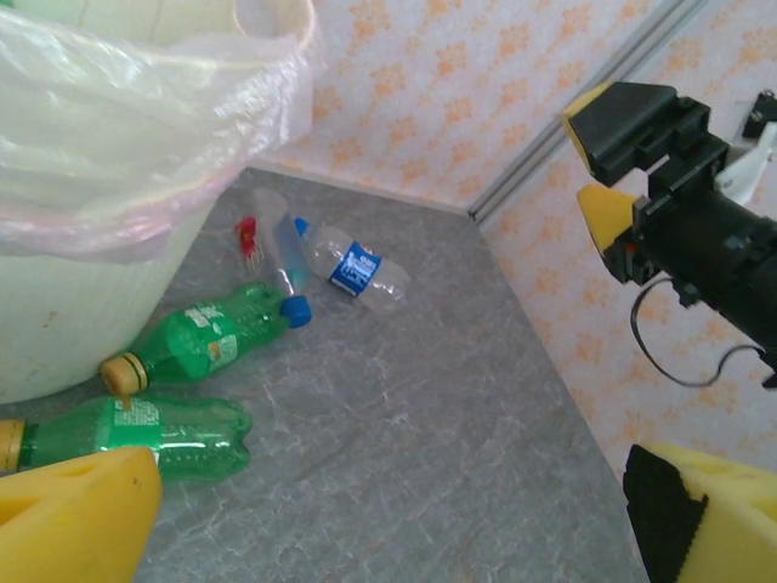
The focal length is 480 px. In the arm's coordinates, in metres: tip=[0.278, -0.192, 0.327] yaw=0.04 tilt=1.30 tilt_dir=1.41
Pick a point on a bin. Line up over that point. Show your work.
Bin: pixel (73, 304)
Spot straight below the gripper: below the picture
Error right in the picture ≈ -0.089 m
Error up in the picture ≈ 0.140 m
Picture right, in the arm's axes = (cos(yaw), sin(yaw)) = (cos(0.04), sin(0.04)) = (0.999, 0.040)
Picture up, in the arm's axes = (-sin(yaw), cos(yaw)) = (-0.040, 0.999)
Move = error right · picture right + error up · picture up = -0.089 · (0.999, 0.040) + 0.140 · (-0.040, 0.999) = (-0.095, 0.136) m
New position = tip + move = (0.278, -0.192) + (-0.095, 0.136) = (0.183, -0.056) m
Distance to move = √((-0.095)² + 0.136²) = 0.166 m
Lined up to begin with (within 0.02 m)? 0.166 ≥ 0.02, so no
